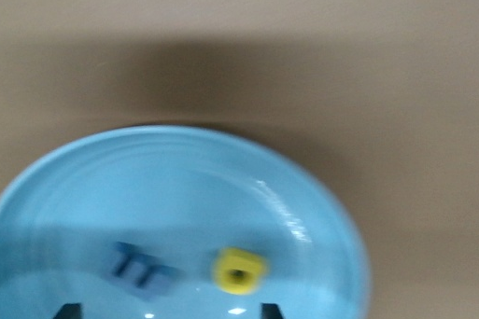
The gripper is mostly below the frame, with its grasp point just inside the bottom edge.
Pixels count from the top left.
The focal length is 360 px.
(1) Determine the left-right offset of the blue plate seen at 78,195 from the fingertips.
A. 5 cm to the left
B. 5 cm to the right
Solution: A
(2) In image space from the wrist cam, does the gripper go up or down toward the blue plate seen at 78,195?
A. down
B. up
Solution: B
